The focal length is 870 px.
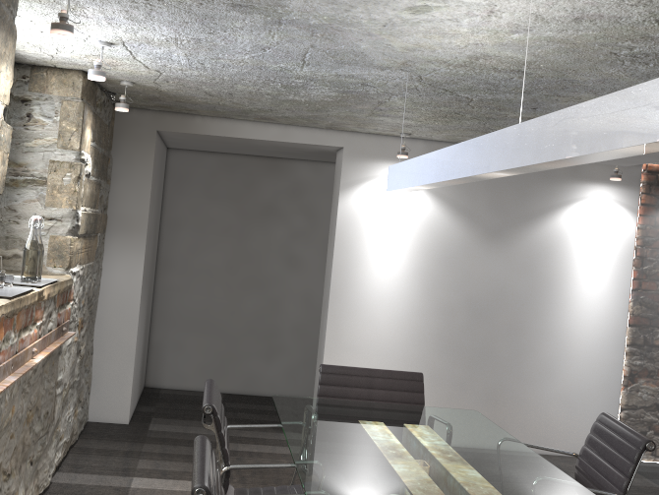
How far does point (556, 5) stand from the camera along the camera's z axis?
8.43 feet

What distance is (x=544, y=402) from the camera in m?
6.32

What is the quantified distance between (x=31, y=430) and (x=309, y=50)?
6.88 ft

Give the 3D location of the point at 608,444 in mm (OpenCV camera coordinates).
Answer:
(1013, 715, 3221)

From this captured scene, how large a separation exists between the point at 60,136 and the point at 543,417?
153 inches

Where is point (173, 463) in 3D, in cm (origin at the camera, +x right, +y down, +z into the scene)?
(-91, 126, 510)

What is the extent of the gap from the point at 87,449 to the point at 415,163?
3.02 meters

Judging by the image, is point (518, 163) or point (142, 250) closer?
point (518, 163)

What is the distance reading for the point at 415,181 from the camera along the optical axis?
327 centimetres

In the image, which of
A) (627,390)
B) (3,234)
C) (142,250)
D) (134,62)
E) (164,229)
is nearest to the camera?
(134,62)

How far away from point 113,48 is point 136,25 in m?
0.56

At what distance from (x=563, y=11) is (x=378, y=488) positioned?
1507 mm

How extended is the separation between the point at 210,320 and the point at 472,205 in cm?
248

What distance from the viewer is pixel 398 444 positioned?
10.1ft

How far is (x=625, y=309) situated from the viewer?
6.38 meters

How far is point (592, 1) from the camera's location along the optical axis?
249 cm

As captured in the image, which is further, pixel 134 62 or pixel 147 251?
pixel 147 251

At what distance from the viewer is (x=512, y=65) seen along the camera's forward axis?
345cm

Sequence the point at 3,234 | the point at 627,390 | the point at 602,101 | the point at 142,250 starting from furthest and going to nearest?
the point at 627,390 → the point at 142,250 → the point at 3,234 → the point at 602,101

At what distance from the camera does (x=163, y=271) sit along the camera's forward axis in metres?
7.28

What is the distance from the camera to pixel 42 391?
4.09 metres

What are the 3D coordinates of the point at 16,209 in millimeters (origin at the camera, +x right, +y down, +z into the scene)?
(-1625, -199, 4472)

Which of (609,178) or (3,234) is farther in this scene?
(609,178)
